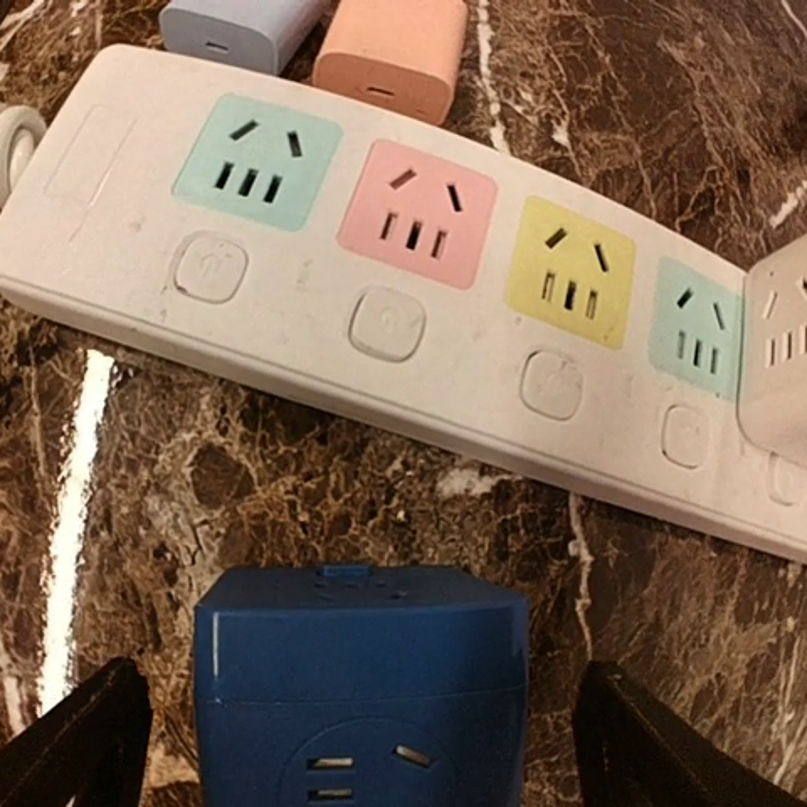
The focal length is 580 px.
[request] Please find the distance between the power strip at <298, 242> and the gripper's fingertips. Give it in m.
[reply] approx 0.097 m
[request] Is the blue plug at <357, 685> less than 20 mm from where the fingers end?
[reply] Yep.
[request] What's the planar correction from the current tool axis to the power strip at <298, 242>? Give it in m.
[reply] Left: 0.015 m / up: 0.066 m.
